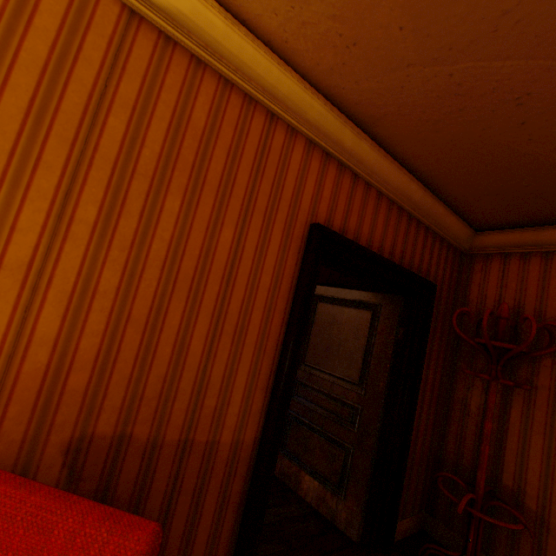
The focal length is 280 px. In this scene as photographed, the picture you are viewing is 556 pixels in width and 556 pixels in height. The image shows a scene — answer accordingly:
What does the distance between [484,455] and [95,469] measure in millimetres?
2792

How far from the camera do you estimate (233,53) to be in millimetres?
1479

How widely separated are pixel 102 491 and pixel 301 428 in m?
2.26

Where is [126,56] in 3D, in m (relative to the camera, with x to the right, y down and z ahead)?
(-0.68, -1.00, 1.25)

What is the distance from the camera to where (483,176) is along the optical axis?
2176 millimetres

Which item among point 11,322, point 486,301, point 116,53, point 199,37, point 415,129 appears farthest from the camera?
point 486,301

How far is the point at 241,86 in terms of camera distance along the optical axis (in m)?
1.55

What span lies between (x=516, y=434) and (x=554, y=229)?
1907mm

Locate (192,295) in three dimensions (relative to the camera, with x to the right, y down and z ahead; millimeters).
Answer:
(-449, 94, 1460)

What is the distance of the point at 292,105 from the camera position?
1719mm

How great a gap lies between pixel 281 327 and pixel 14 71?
1674 millimetres

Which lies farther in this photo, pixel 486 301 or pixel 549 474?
pixel 486 301

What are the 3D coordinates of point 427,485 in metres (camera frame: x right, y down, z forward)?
(1.58, 2.19, 2.94)

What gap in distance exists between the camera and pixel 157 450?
139 cm

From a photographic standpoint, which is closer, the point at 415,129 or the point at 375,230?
the point at 415,129

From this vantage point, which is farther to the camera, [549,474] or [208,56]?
[549,474]

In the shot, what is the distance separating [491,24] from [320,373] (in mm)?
2953

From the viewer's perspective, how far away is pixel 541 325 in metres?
2.23

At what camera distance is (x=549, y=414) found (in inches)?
93.5

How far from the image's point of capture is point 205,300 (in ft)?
4.92

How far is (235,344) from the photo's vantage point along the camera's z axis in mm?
1613

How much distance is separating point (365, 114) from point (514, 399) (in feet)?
9.29

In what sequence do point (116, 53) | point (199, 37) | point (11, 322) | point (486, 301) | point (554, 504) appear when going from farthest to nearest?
point (486, 301), point (554, 504), point (199, 37), point (116, 53), point (11, 322)
